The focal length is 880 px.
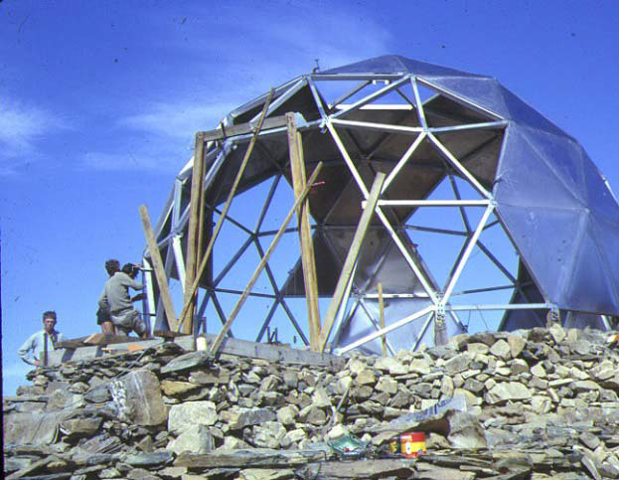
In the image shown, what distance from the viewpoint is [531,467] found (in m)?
9.09

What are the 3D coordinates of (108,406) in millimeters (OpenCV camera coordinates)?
(-2386, 1984, 10508)

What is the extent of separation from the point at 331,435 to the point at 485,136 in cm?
1100

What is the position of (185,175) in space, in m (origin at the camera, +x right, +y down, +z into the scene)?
(-2.74, -1.42, 19.47)

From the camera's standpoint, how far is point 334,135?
59.7 feet

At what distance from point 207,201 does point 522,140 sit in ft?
22.7

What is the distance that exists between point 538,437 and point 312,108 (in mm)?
10984

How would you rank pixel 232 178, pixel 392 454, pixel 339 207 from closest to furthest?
pixel 392 454, pixel 232 178, pixel 339 207

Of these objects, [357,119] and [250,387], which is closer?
[250,387]

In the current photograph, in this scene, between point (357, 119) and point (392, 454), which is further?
point (357, 119)

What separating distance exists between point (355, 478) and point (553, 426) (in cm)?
348

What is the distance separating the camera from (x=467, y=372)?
1261cm

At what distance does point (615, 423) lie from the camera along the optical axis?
37.2ft

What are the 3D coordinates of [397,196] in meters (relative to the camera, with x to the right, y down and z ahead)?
(2.32, -1.15, 23.17)

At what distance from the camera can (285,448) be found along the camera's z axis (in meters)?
10.8

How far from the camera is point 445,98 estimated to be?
19.4m

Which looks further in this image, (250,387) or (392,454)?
(250,387)

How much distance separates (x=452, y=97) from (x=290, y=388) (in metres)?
8.12

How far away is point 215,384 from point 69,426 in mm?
1965

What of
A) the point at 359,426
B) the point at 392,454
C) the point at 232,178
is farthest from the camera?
the point at 232,178

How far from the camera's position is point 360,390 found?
39.8ft

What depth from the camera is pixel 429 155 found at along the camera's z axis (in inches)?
870

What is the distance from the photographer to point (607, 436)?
34.5 ft
